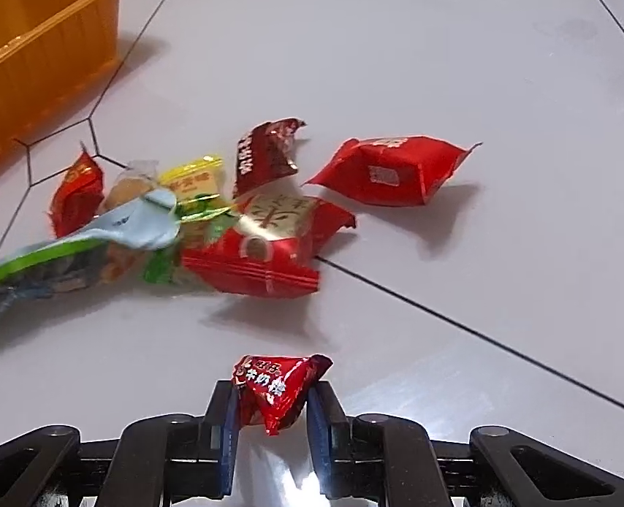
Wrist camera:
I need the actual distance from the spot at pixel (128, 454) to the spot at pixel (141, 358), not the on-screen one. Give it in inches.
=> 5.4 inches
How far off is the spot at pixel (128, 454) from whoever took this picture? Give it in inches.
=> 3.1 inches
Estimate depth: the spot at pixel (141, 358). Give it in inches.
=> 8.3 inches
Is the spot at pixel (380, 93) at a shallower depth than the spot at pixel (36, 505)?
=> No
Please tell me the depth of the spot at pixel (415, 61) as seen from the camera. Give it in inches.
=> 12.6 inches
